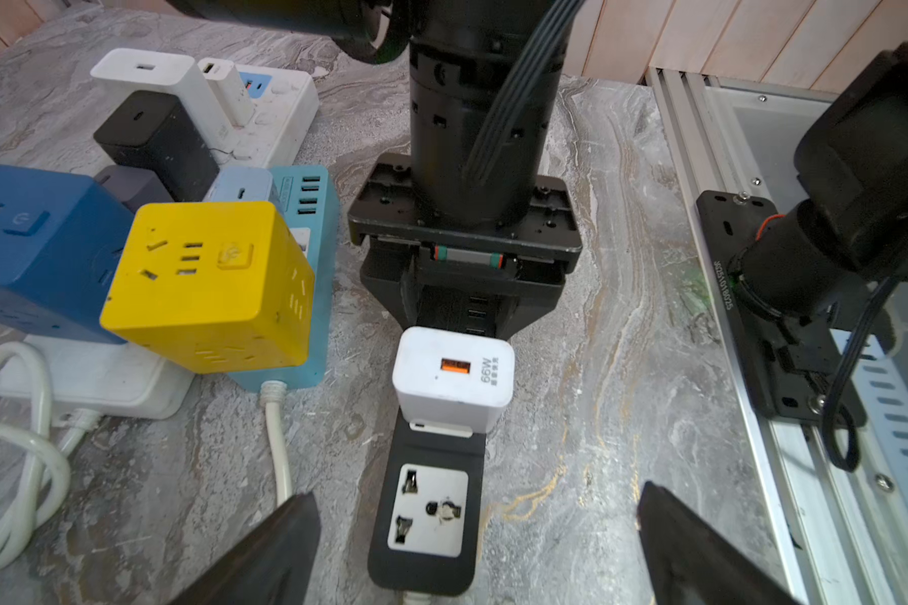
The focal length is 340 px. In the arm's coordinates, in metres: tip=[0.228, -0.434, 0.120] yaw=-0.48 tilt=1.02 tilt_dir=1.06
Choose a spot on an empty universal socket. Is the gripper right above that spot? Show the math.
Empty universal socket: pixel (426, 510)
Going straight down, the gripper lands at: (469, 516)
Error right in the image ≈ -0.021 m
Error up in the image ≈ 0.003 m
Image right, in the arm's axes = (cos(yaw), sin(yaw)) = (cos(-0.48), sin(-0.48)) = (0.887, -0.462)
Image up, in the arm's axes = (-sin(yaw), cos(yaw)) = (0.462, 0.887)
Move = error right × image right + error up × image up = -0.021 × (0.887, -0.462) + 0.003 × (0.462, 0.887) = (-0.017, 0.012) m
New position = tip + move = (0.228, -0.434) + (-0.017, 0.012) = (0.211, -0.422) m
Distance to move = √((-0.017)² + 0.012²) = 0.021 m
Lined up (within 0.02 m)? 0.021 ≥ 0.02, so no
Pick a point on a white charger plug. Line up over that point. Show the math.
White charger plug: pixel (453, 377)
Going straight down, the gripper lands at: (469, 516)
Error right in the image ≈ -0.009 m
Error up in the image ≈ 0.045 m
Image right, in the arm's axes = (cos(yaw), sin(yaw)) = (cos(-0.48), sin(-0.48)) = (0.887, -0.462)
Image up, in the arm's axes = (-sin(yaw), cos(yaw)) = (0.462, 0.887)
Move = error right × image right + error up × image up = -0.009 × (0.887, -0.462) + 0.045 × (0.462, 0.887) = (0.013, 0.044) m
New position = tip + move = (0.228, -0.434) + (0.013, 0.044) = (0.241, -0.390) m
Distance to move = √(0.013² + 0.044²) = 0.046 m
Lined up to begin with (within 0.02 m)? 0.046 ≥ 0.02, so no
